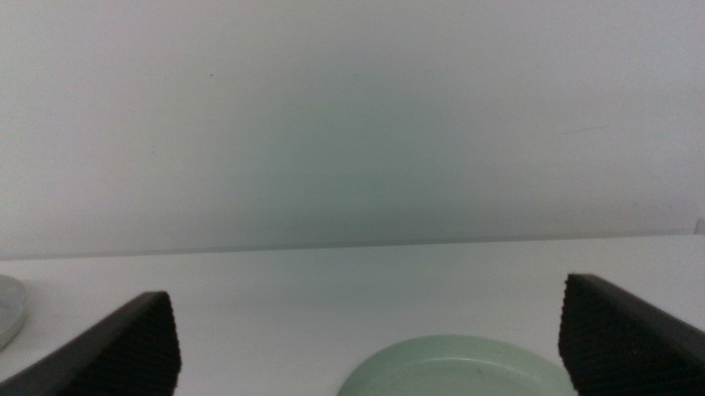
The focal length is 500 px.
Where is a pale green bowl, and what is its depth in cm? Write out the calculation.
Pixel: (463, 372)
Endpoints: (358, 365), (556, 365)
Span in pixels = 556 - 358 = 198 px
Physical span ≈ 15.8 cm
Depth = focal length · physical span / span in pixels = 500 · 15.8 / 198 = 39.9 cm
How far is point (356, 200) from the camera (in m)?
0.670
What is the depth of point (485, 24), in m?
0.587
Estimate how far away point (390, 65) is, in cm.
60.1
